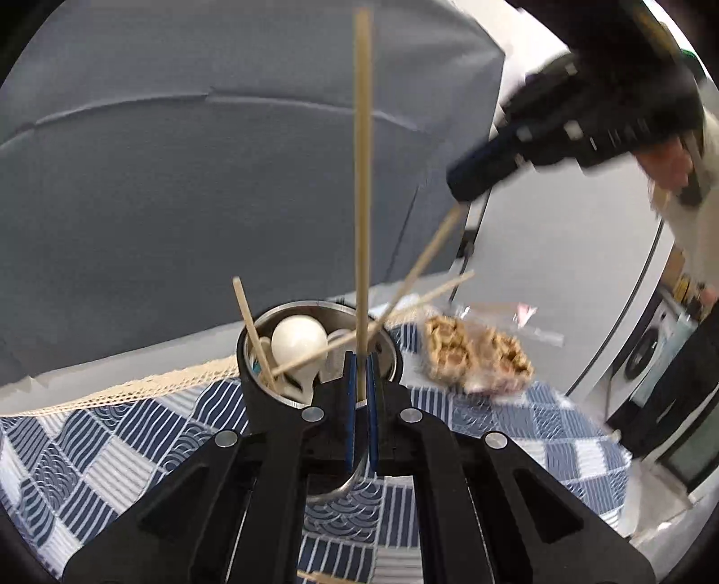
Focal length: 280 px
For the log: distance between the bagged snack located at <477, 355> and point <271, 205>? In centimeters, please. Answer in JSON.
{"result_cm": 35.8}

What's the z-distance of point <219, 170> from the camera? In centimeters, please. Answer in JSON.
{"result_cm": 25.4}

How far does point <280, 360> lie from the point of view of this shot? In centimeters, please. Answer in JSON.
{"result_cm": 18.7}

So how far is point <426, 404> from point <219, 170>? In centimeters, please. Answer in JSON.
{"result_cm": 37.6}

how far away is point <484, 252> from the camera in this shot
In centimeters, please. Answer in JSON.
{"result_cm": 70.8}

